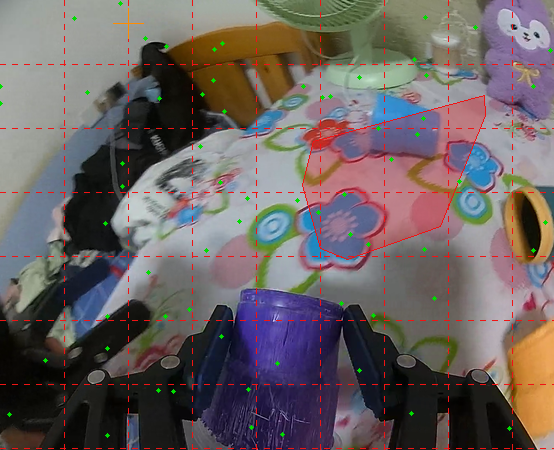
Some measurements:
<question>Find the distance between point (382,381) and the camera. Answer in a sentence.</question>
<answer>That's 63 mm.</answer>
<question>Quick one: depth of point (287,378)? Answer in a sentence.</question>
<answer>It's roughly 84 mm from the lens.</answer>
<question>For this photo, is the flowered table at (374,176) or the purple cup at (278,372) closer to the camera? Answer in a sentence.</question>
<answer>That's the purple cup.</answer>
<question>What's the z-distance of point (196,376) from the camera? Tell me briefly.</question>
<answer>Close to 67 mm.</answer>
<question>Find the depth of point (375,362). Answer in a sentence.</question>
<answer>It's 70 mm away.</answer>
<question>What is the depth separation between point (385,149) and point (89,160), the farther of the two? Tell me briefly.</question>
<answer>643 mm.</answer>
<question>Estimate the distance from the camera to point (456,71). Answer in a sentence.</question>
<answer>Point (456,71) sits about 328 mm away.</answer>
